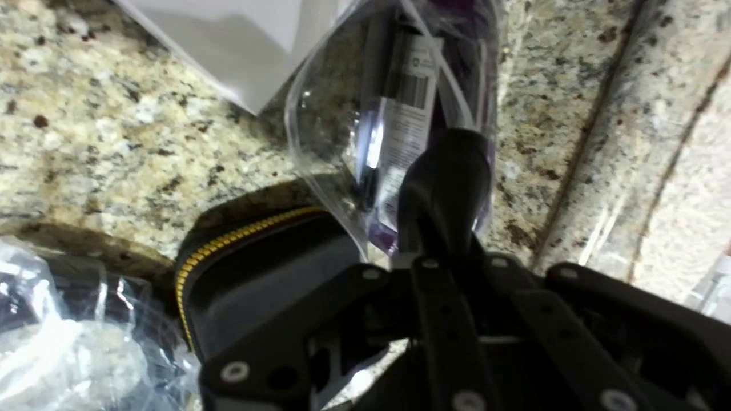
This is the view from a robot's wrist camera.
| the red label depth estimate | not in this picture |
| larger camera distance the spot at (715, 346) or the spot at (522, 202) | the spot at (522, 202) |
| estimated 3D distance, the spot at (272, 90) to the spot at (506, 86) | 22.6 centimetres |
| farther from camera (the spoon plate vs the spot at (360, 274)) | no spoon plate in view |
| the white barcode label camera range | 25.4 centimetres |
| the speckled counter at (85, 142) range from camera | 18.6 centimetres |
